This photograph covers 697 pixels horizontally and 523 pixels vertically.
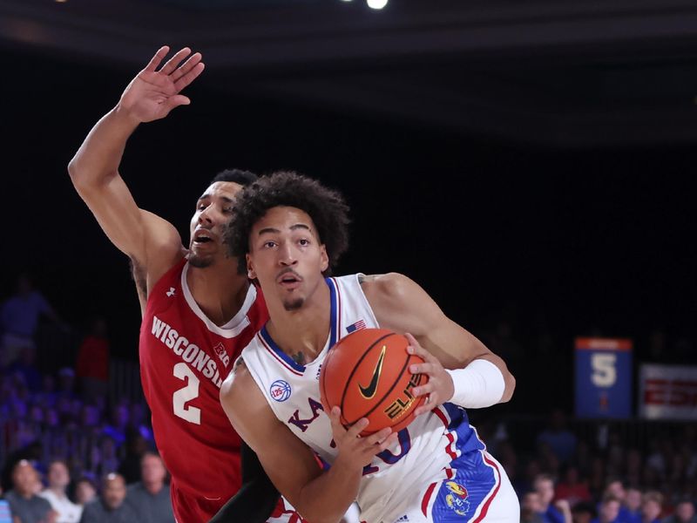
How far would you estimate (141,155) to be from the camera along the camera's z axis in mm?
14336

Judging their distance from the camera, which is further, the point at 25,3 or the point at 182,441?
the point at 25,3

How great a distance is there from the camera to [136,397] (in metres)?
13.1

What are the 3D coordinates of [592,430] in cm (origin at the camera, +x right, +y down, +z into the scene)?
(275, 189, 1367)

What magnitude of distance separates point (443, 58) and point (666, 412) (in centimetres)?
481

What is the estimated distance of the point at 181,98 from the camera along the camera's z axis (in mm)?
4043

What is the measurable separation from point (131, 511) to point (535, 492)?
3266 mm

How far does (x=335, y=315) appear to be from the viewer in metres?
3.67

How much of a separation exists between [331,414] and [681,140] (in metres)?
14.7

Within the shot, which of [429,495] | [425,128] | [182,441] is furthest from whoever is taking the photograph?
[425,128]

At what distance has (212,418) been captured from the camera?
4.21 m

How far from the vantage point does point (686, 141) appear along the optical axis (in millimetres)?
17078

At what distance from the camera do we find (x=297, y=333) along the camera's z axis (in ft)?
12.0

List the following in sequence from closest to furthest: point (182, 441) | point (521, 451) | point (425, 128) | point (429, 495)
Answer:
1. point (429, 495)
2. point (182, 441)
3. point (521, 451)
4. point (425, 128)

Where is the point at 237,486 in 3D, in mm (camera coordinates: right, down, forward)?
(-385, 780, 4215)

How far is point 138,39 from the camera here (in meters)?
12.9

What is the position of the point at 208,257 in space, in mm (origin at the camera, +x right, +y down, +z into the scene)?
(-484, -14, 4215)

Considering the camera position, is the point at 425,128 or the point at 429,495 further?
the point at 425,128

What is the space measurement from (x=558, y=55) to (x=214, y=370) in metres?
8.98

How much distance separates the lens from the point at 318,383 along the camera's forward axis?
3.61m

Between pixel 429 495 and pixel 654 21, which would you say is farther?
pixel 654 21

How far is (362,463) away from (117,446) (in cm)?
790

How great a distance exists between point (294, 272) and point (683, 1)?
8.91 metres
